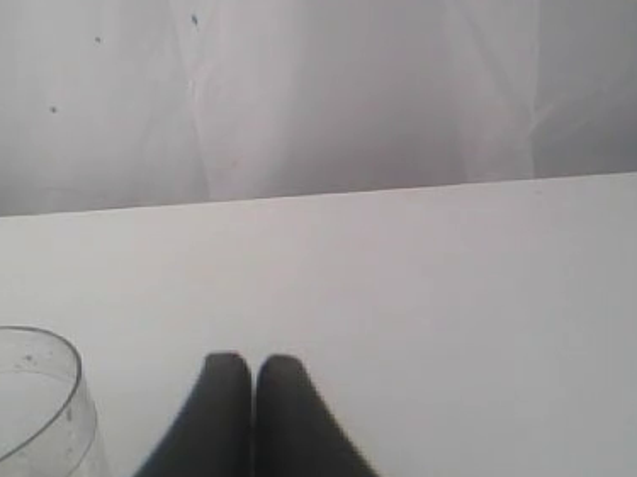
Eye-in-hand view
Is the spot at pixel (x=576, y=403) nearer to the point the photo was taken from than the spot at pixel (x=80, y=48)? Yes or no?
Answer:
Yes
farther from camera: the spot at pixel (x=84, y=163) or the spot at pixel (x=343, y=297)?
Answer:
spot at pixel (x=84, y=163)
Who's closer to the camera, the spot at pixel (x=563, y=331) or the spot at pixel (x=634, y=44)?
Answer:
spot at pixel (x=563, y=331)
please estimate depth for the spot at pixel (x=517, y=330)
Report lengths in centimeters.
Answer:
52.4
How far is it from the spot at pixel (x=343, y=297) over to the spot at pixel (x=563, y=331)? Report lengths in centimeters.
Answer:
14.8
